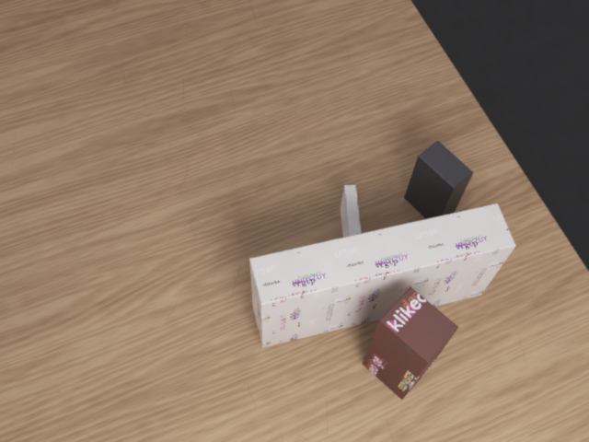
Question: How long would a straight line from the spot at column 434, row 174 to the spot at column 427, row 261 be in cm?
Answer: 11.2

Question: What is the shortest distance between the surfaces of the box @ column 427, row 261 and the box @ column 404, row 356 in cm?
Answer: 1.7

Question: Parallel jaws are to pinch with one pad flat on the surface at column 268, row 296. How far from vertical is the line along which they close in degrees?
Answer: 0

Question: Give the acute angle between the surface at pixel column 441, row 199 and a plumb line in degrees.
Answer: 0

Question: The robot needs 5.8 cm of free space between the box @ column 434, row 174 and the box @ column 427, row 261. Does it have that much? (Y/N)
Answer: N

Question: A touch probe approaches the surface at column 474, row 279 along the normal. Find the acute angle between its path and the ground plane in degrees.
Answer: 0

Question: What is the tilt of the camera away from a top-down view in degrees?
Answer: 27

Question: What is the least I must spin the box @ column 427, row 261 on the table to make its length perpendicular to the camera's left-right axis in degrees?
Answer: 72

